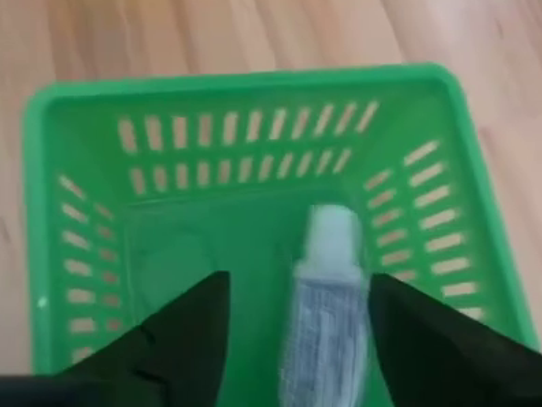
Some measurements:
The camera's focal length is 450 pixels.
Along the horizontal axis, is the green basket at column 242, row 170 left of the end effector?
Answer: Yes
Which vertical image direction gets the gripper lined up with the white tube at column 320, row 323?
Answer: down
Where is the green basket at column 242, row 170 vertically in the frame compared to the white tube at column 320, row 323, up or down?
Answer: up
